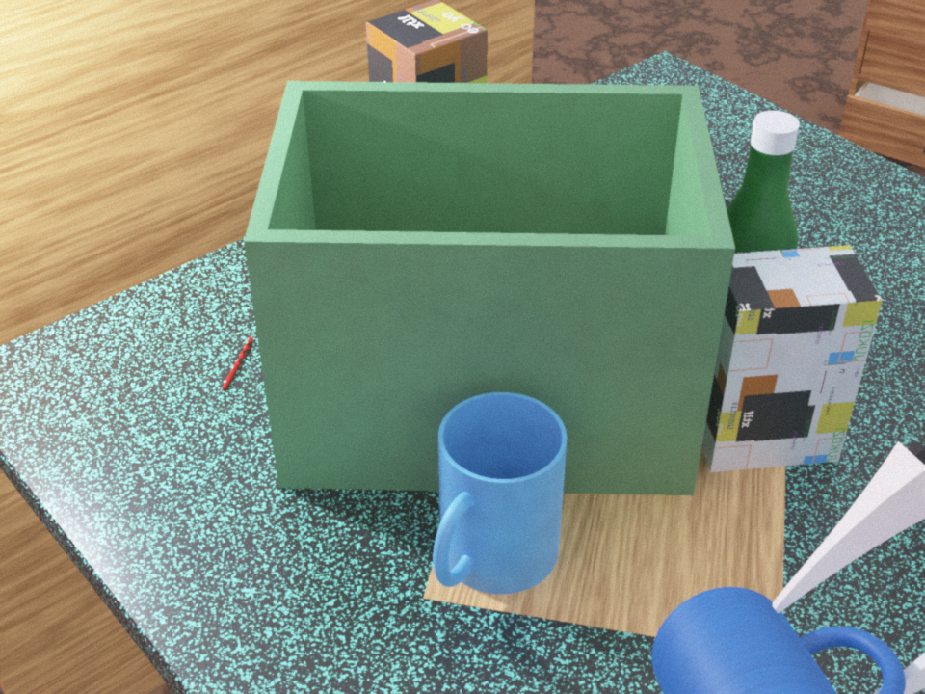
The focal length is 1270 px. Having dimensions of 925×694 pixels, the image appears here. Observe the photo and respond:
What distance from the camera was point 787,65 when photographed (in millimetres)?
3170

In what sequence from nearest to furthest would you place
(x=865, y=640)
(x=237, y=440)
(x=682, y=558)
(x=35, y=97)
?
(x=865, y=640) < (x=682, y=558) < (x=237, y=440) < (x=35, y=97)

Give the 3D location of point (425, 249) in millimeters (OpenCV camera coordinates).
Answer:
(-23, -60, 777)

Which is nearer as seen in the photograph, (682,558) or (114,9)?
(682,558)

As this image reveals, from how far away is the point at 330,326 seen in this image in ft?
2.688

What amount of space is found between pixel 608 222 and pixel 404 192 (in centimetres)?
16.0

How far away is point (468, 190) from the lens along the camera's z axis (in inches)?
38.24

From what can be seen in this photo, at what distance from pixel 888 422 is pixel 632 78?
557mm

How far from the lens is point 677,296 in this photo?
795mm

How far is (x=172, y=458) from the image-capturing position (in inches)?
37.17

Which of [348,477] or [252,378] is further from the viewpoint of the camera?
[252,378]

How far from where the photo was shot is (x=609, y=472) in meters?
0.900

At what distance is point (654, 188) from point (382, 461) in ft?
0.965

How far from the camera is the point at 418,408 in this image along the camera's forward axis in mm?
865

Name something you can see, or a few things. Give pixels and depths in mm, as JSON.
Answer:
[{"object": "box", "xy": [789, 358], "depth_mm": 863}]

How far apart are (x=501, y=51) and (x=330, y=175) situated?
688mm

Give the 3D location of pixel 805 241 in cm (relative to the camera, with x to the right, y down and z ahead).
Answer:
(31.1, -9.6, 115.0)

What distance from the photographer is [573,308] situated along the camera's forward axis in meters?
0.804
